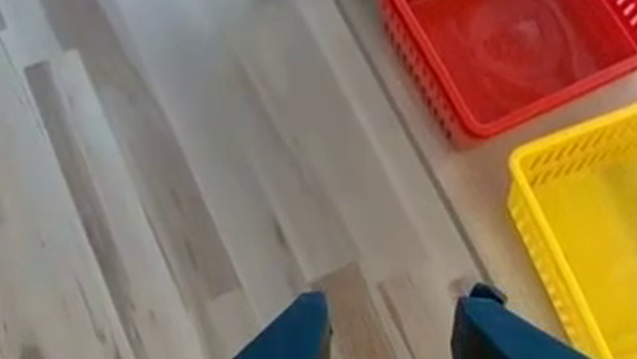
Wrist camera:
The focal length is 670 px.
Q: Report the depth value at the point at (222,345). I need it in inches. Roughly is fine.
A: Its depth is about 18 inches.
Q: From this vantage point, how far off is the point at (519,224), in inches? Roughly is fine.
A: The depth is 13 inches.
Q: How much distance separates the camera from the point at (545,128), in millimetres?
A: That's 356 millimetres.
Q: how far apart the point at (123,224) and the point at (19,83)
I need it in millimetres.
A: About 147 millimetres.
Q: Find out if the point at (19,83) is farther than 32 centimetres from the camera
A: yes
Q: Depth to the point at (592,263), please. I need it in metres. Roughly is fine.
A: 0.34 metres from the camera.
